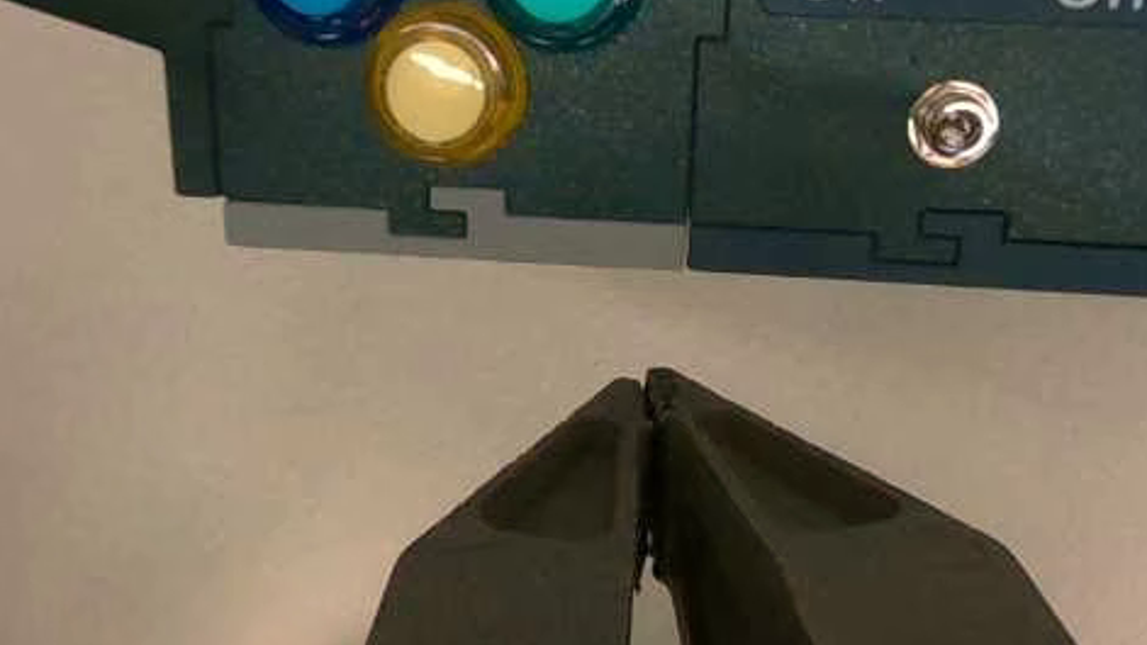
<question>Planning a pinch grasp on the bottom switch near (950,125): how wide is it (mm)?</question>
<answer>17 mm</answer>
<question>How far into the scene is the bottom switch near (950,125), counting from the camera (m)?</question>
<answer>0.20 m</answer>
